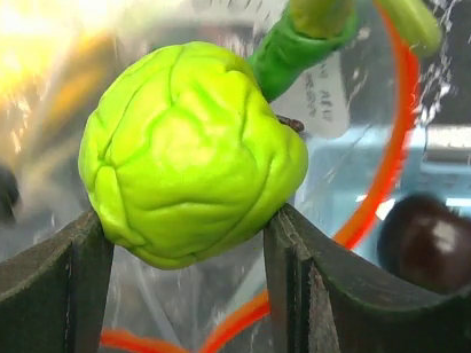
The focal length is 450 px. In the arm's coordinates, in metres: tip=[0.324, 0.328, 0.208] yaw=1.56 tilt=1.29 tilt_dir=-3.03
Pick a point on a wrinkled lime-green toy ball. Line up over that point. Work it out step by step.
Wrinkled lime-green toy ball: at (189, 166)
Where the gripper would land: (192, 210)
Offset right in the image ≈ 0.016 m
Offset up in the image ≈ 0.000 m
Image right, in the arm's axes = (cos(yaw), sin(yaw)) = (cos(1.56), sin(1.56)) = (0.011, 1.000)
Image up, in the arm's axes = (-sin(yaw), cos(yaw)) = (-1.000, 0.011)
Move = offset right · image right + offset up · image up = 0.016 · (0.011, 1.000) + 0.000 · (-1.000, 0.011) = (0.000, 0.016) m
Target = tip + move = (0.324, 0.328) + (0.000, 0.016) = (0.324, 0.344) m
Length of the move = √(0.000² + 0.016²) = 0.016 m
Lined up before moving (within 0.02 m)? 0.016 < 0.02, so yes
